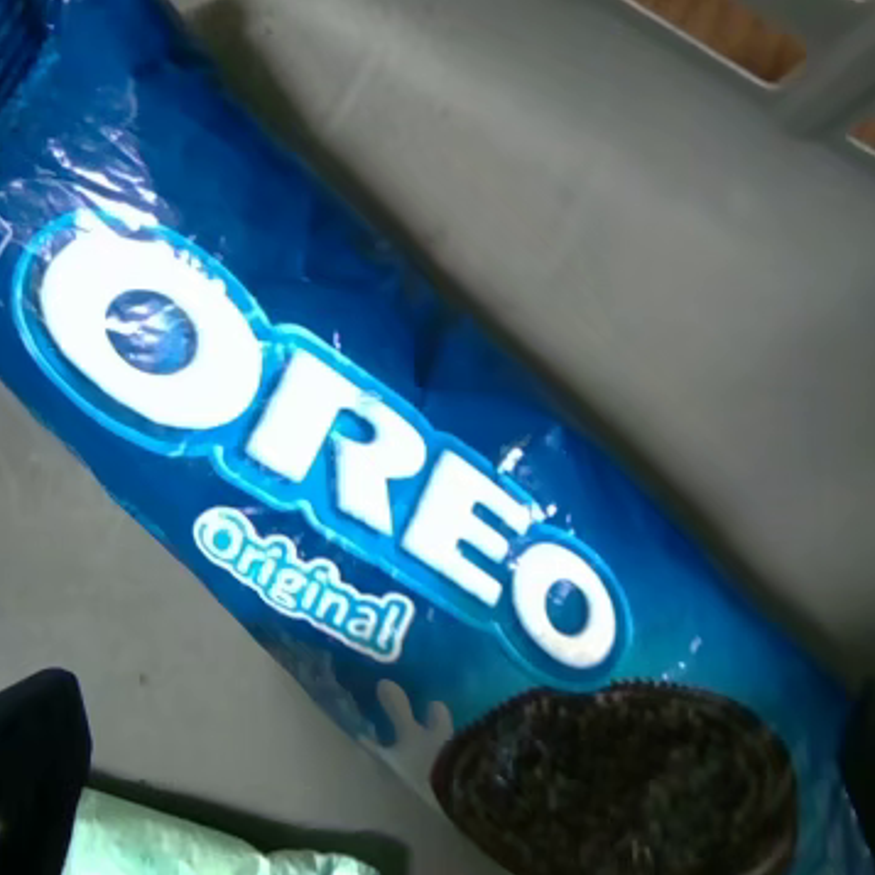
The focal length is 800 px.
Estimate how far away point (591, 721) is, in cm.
10.8
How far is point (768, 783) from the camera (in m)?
0.108
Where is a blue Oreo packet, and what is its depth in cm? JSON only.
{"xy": [337, 449], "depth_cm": 10.2}
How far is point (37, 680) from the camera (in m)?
0.092
